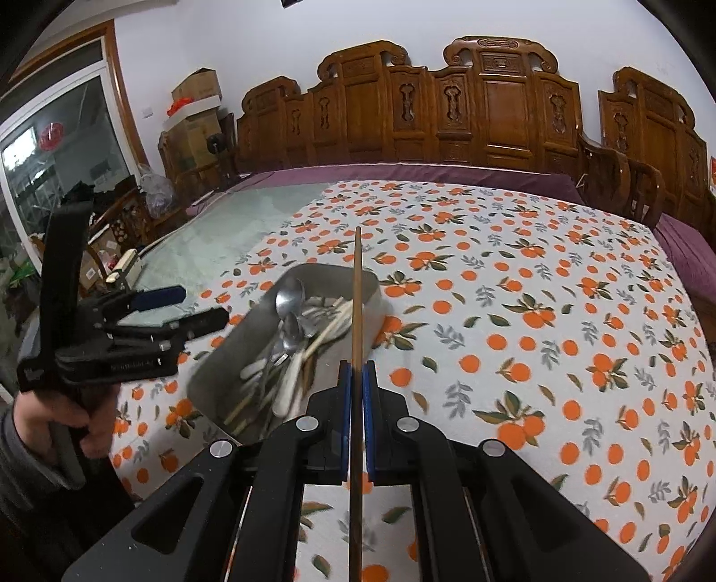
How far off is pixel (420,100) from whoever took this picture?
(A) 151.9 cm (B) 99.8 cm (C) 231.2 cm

B

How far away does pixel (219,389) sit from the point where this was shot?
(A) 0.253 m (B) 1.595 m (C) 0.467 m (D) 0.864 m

A

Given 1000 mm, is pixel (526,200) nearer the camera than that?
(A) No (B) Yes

B

